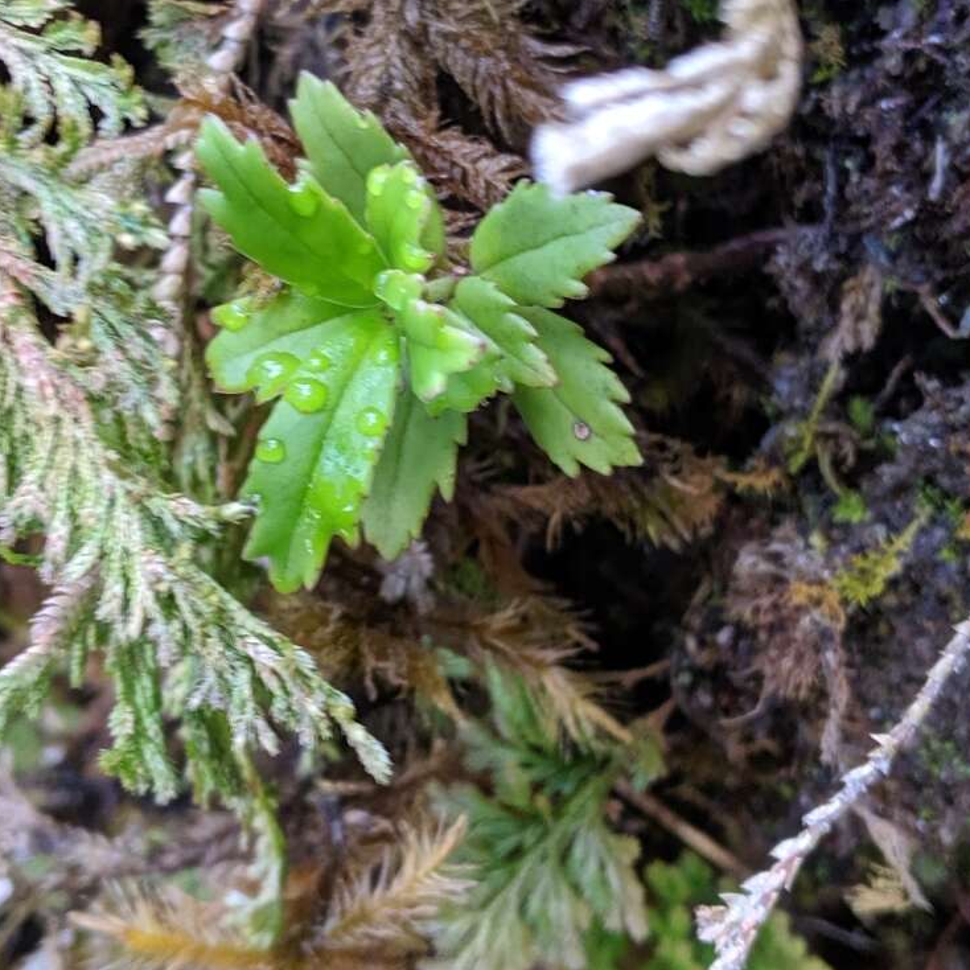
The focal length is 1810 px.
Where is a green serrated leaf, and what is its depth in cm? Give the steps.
Position in the image: (323, 448)
Edge pixels: (274, 583), (374, 311)
Size in the image = √((374 − 274)² + (583 − 311)²) = 290 px
Real size ≈ 1.7 cm
Depth = focal length × real size / size in the image = 1810 × 1.7 / 290 = 10.6 cm
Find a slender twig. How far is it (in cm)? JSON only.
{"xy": [901, 732], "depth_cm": 10.9}
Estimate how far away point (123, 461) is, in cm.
10.7
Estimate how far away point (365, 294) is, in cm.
10.4
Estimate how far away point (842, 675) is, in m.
0.128
